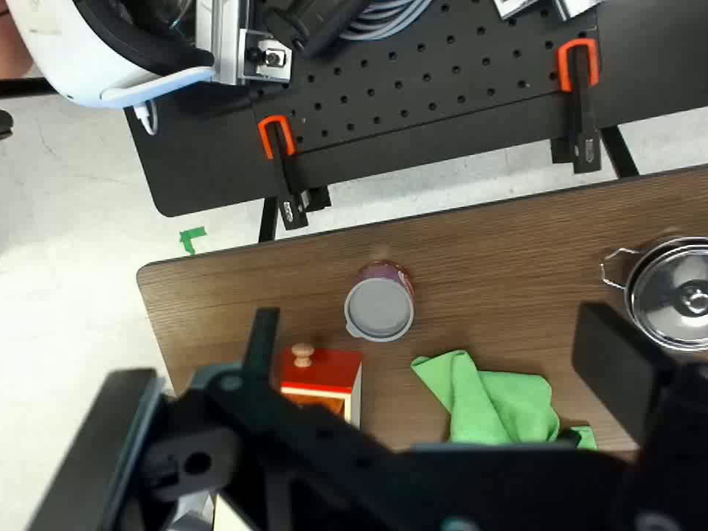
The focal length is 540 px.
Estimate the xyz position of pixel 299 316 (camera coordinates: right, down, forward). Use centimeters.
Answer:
(-6.3, 5.7, 61.3)

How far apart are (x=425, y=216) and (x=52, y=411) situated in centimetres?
171.8

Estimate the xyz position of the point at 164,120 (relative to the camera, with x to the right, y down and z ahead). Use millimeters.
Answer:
(-201, -153, 568)

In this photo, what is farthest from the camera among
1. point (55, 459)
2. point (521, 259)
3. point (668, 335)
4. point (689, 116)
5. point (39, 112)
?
point (55, 459)

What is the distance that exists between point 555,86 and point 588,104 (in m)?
0.036

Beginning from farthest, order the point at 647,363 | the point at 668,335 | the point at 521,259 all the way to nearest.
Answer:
the point at 521,259 > the point at 668,335 > the point at 647,363

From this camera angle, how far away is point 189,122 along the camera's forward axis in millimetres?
564

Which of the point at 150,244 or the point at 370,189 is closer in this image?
the point at 370,189

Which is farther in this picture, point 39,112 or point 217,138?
point 39,112

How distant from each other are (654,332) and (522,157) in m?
0.744

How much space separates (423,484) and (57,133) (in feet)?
5.449

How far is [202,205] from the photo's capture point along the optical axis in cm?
59.5

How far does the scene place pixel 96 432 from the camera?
9.5 centimetres

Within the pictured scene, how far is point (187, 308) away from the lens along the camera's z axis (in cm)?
64.1

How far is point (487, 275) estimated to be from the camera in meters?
0.556

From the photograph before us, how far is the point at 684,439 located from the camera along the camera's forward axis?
8.9cm

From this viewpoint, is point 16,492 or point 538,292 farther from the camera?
point 16,492

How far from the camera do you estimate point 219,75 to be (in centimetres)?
48.3

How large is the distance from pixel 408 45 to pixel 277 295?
0.967 ft

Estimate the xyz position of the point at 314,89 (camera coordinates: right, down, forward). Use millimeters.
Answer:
(-38, -169, 520)

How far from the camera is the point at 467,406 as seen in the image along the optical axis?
560 millimetres

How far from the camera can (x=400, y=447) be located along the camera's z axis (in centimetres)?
64.4

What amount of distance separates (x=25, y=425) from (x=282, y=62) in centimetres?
184.3
